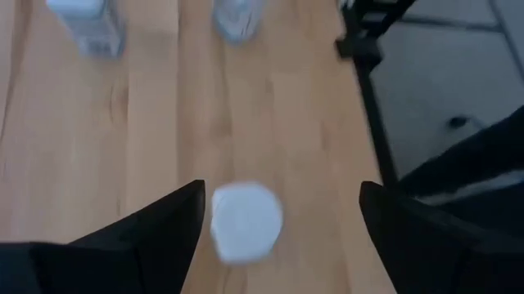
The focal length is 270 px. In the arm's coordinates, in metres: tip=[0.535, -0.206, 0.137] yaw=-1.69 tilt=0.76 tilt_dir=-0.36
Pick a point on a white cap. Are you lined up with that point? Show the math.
White cap: at (246, 221)
Where the gripper would land, going straight down: (262, 214)
Error right in the image ~ -0.009 m
Error up in the image ~ -0.004 m
Image right, in the arm's axes = (cos(yaw), sin(yaw)) = (cos(-1.69), sin(-1.69)) = (-0.119, -0.993)
Image up, in the arm's axes = (-sin(yaw), cos(yaw)) = (0.993, -0.119)
Move = error right * image right + error up * image up = -0.009 * (-0.119, -0.993) + (-0.004) * (0.993, -0.119) = (-0.003, 0.009) m
Goal = tip + move = (0.535, -0.206) + (-0.003, 0.009) = (0.532, -0.197) m
Length of the move = sqrt((-0.003)**2 + 0.009**2) = 0.009 m
Lined up (within 0.02 m)? 0.009 < 0.02, so yes
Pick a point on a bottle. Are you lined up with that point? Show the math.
Bottle: at (237, 13)
Where the gripper would land, going straight down: (262, 214)
Error right in the image ~ -0.017 m
Error up in the image ~ 0.187 m
Image right, in the arm's axes = (cos(yaw), sin(yaw)) = (cos(-1.69), sin(-1.69)) = (-0.119, -0.993)
Image up, in the arm's axes = (-sin(yaw), cos(yaw)) = (0.993, -0.119)
Move = error right * image right + error up * image up = -0.017 * (-0.119, -0.993) + 0.187 * (0.993, -0.119) = (0.188, -0.005) m
Goal = tip + move = (0.535, -0.206) + (0.188, -0.005) = (0.723, -0.211) m
Length of the move = sqrt(0.188**2 + (-0.005)**2) = 0.188 m
Lined up (within 0.02 m)? 0.188 >= 0.02, so no
